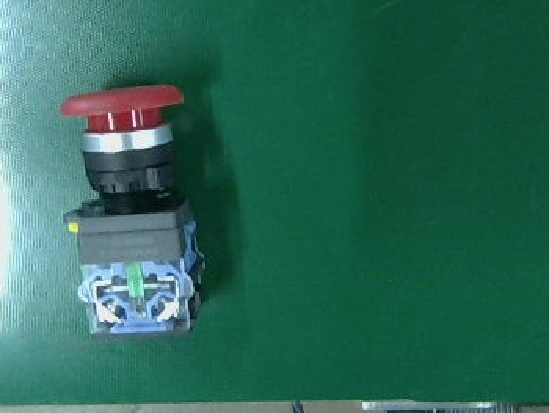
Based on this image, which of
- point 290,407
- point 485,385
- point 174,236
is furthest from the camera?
point 290,407

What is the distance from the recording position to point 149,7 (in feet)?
0.805

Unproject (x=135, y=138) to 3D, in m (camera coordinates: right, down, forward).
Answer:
(-0.045, -0.022, 0.237)

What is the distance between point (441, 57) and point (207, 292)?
0.376 feet

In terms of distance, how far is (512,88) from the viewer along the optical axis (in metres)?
0.245

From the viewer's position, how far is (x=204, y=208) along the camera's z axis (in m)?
0.258

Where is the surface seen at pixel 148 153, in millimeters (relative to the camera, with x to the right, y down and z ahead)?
(-42, -18, 239)

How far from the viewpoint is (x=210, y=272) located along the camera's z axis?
0.855 ft

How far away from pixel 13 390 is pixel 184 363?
0.213 feet

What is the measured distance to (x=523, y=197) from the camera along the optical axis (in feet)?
0.824

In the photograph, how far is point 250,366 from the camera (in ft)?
0.863

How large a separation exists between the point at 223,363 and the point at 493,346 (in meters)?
0.095

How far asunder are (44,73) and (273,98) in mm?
81

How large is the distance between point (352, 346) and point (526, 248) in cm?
6.9

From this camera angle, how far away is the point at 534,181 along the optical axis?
0.821 ft

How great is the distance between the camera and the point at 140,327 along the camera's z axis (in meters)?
0.245

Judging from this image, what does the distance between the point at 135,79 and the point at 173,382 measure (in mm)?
109

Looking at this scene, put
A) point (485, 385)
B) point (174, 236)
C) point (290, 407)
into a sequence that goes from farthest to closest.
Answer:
point (290, 407) > point (485, 385) > point (174, 236)

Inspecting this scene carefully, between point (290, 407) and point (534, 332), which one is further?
point (290, 407)

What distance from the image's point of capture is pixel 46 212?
0.261 meters

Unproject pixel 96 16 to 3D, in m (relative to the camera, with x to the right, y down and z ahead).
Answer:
(-0.061, -0.065, 0.247)

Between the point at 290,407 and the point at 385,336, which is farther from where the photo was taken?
the point at 290,407
